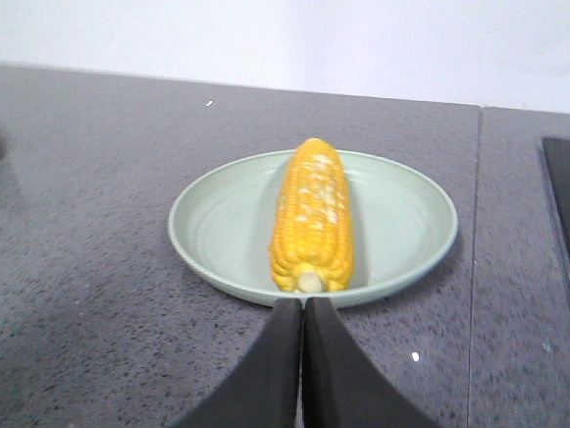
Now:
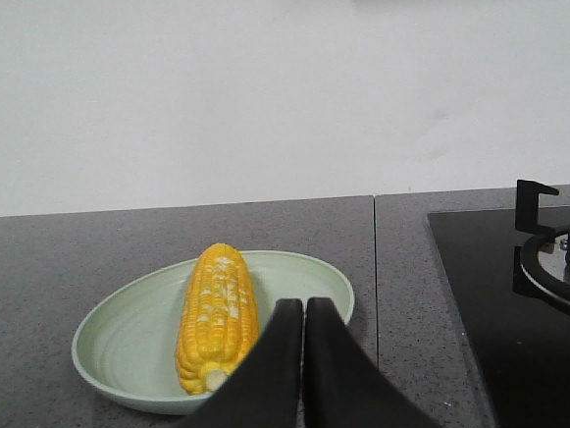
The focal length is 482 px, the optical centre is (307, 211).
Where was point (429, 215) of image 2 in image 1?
[544, 139]
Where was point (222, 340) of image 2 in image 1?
[320, 244]
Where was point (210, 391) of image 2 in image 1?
[301, 291]
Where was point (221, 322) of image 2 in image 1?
[319, 226]
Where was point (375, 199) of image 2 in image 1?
[482, 111]
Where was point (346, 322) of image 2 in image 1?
[449, 247]
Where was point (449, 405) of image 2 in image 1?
[548, 348]
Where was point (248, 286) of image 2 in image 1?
[345, 190]
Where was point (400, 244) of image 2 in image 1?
[506, 167]
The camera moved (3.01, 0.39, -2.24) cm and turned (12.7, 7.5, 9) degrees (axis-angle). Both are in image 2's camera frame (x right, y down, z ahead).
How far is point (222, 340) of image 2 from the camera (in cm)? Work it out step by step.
Same point in image 1: (320, 244)
Lens distortion: small
Without the rotation = (320, 244) rotated by (-12.7, -7.5, -9) degrees = (270, 357)
Disparity in x = 270 - 222 = 48 px
Pixels from centre = 270 - 307 = -37 px
Depth = (focal length * move right - pixels from centre * move ahead) / disparity = (482 * 3.01 - (-37) * (-2.24)) / 48 = (1450.82 - 82.88) / 48 = 1367.94 / 48 = 28.5 cm
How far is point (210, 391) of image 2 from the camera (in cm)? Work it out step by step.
Same point in image 1: (301, 291)
Lens distortion: small
Without the rotation = (301, 291) rotated by (-12.7, -7.5, -9) degrees = (257, 413)
Disparity in x = 257 - 210 = 47 px
Pixels from centre = 257 - 307 = -50 px
Depth = (focal length * move right - pixels from centre * move ahead) / disparity = (482 * 3.01 - (-50) * (-2.24)) / 47 = (1450.82 - 112) / 47 = 1338.82 / 47 = 28.5 cm
